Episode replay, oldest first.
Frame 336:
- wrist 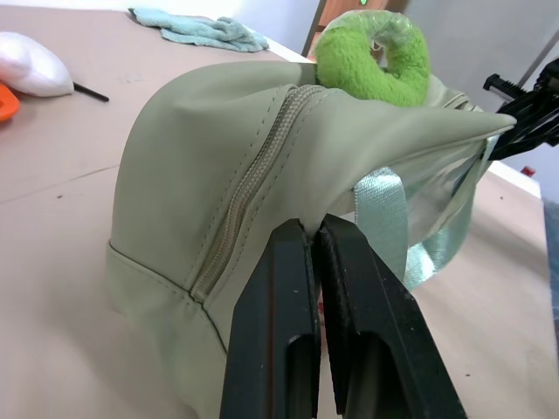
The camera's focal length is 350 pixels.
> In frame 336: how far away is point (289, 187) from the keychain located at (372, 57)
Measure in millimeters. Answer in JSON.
{"result_mm": 86}
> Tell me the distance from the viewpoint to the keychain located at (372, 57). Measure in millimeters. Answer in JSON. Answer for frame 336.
{"result_mm": 157}
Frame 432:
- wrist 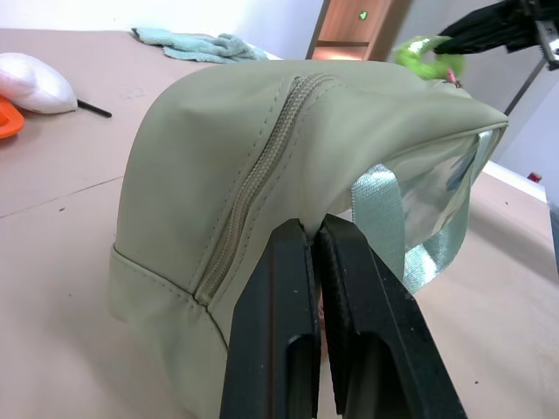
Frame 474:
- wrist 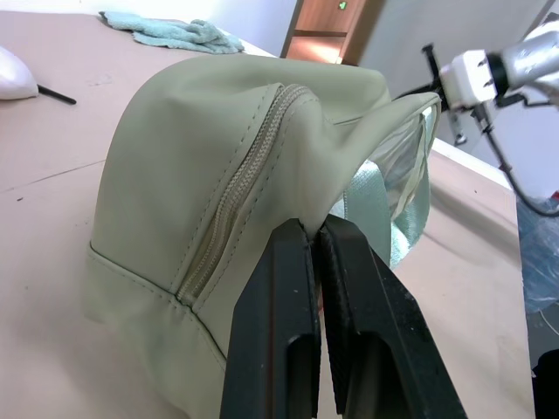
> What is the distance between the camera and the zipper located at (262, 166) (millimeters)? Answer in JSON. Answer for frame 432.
{"result_mm": 115}
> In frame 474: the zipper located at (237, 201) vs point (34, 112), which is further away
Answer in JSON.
{"result": "point (34, 112)"}
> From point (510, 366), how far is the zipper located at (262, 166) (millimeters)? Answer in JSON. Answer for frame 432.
{"result_mm": 267}
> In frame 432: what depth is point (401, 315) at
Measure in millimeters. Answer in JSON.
{"result_mm": 62}
